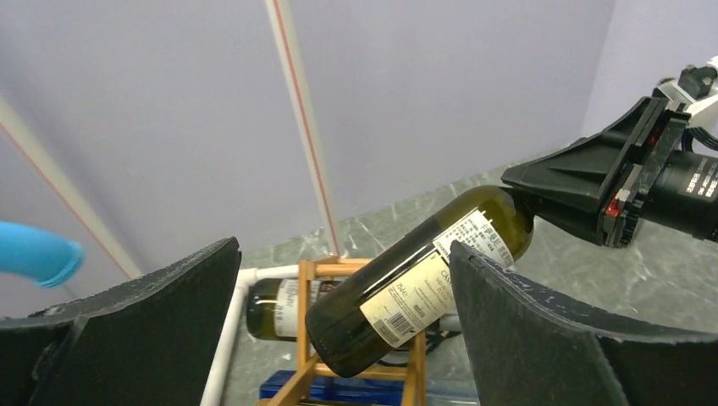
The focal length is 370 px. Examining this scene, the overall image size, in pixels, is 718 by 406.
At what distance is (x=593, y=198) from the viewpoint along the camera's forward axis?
0.855 feet

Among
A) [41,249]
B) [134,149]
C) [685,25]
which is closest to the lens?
[41,249]

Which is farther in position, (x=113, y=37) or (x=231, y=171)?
(x=231, y=171)

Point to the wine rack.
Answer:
(306, 313)

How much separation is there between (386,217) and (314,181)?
0.28m

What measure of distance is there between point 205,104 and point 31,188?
30.2 centimetres

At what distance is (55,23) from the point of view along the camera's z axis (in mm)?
481

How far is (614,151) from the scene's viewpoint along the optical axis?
28.0 cm

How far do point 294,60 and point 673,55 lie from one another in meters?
0.71

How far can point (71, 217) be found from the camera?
2.025 ft

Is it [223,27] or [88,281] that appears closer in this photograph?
[223,27]

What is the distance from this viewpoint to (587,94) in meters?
0.85

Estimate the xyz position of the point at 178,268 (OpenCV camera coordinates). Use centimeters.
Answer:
(-5.3, 1.9, 10.7)

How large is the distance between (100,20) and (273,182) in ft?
1.17

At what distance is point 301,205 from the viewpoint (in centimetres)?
76.3

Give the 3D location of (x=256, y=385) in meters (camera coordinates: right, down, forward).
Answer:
(-0.150, 0.267, 0.538)

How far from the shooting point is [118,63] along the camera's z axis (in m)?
0.53

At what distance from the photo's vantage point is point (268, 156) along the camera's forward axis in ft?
2.24
